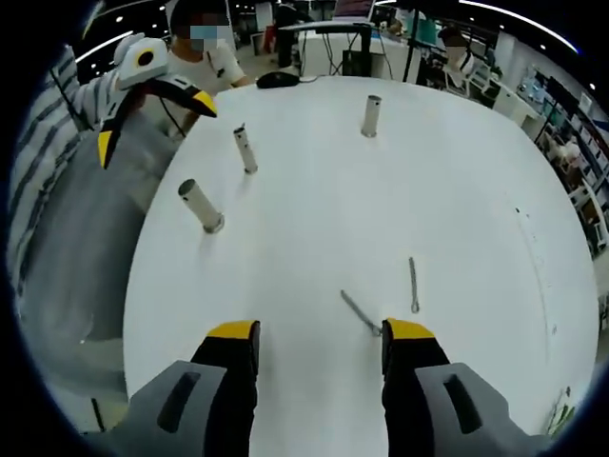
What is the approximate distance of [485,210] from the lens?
0.685ft

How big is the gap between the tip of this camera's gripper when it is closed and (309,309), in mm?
38

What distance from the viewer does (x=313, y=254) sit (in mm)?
187

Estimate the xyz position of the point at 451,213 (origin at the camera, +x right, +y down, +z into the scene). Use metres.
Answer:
(0.169, -0.024, 0.206)

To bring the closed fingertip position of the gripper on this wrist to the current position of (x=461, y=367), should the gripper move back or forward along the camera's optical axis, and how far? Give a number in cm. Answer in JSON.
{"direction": "back", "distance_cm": 7.7}

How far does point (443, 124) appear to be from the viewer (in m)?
0.32

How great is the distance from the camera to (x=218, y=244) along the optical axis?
0.19 m

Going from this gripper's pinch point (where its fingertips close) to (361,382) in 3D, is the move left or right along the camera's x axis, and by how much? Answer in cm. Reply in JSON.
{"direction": "right", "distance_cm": 3.5}

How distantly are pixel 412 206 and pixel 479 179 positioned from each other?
167mm

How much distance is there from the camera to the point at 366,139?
27.3 centimetres

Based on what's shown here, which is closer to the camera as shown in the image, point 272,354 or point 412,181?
point 272,354

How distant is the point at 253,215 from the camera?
0.21 m

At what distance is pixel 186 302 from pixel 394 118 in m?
0.42

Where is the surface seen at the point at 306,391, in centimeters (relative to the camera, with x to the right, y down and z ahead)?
(-0.6, 12.9, 12.7)

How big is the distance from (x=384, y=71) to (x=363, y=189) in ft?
6.37

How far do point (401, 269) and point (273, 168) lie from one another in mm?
192

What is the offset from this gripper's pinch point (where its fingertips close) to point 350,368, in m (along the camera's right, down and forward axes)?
(0.026, 0.049, 0.011)

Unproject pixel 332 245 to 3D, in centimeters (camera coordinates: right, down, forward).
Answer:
(1.8, 1.1, 19.1)

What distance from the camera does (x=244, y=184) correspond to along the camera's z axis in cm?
23.4

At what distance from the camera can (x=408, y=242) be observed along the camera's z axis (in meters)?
0.19

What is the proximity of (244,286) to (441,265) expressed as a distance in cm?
19.5

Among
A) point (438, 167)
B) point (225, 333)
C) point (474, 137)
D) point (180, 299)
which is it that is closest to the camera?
point (225, 333)

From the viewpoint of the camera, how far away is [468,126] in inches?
12.98

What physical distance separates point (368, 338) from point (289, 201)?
0.16m

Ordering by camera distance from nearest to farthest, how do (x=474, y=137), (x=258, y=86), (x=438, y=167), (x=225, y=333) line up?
(x=225, y=333)
(x=438, y=167)
(x=474, y=137)
(x=258, y=86)

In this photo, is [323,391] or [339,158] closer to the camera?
[323,391]

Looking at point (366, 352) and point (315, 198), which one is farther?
point (315, 198)
